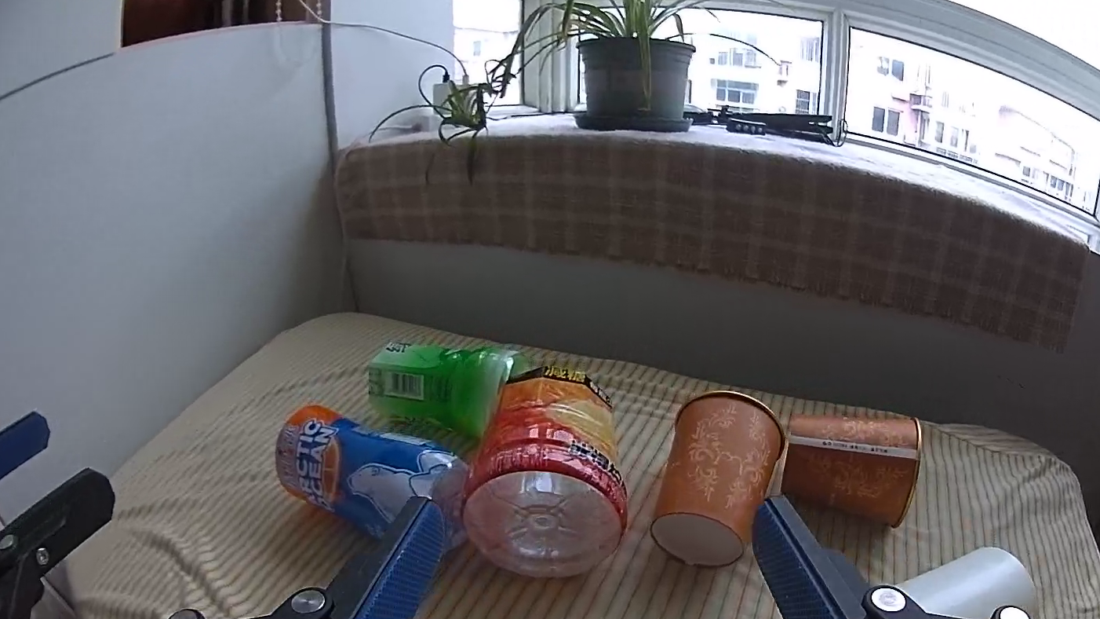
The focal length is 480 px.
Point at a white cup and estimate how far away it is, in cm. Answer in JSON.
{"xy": [965, 582], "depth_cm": 15.5}
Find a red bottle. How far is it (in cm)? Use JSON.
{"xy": [553, 480], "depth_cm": 21.1}
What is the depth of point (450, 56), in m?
0.693
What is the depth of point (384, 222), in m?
0.577
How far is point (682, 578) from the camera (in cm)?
25.0
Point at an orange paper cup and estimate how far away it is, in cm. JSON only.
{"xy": [718, 480], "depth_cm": 24.0}
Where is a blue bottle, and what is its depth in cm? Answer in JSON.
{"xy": [357, 472], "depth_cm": 23.4}
